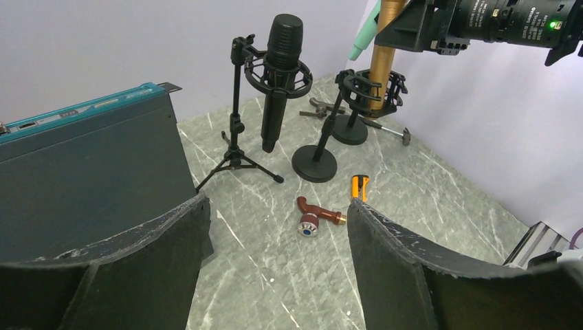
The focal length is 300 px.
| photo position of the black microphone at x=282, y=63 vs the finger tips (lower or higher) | higher |
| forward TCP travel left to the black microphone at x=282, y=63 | 0.267 m |
